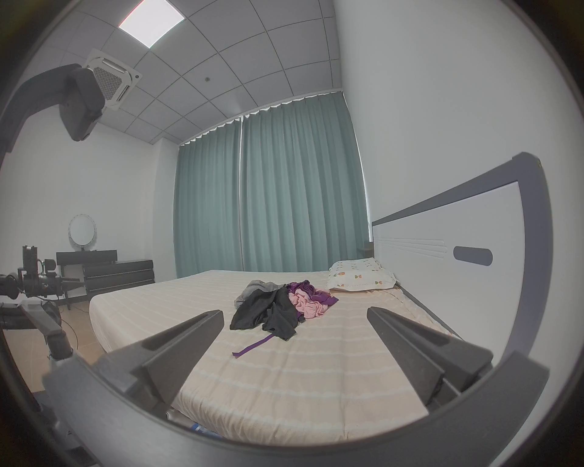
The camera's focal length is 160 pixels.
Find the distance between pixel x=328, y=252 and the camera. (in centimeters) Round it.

191 cm

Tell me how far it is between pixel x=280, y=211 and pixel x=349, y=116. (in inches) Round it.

65 in

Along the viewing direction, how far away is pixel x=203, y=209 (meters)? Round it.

2.44 m

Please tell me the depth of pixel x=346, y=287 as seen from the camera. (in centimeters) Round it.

88 cm

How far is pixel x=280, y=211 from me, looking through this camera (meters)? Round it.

2.07 m

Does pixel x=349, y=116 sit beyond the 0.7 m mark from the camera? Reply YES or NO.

YES

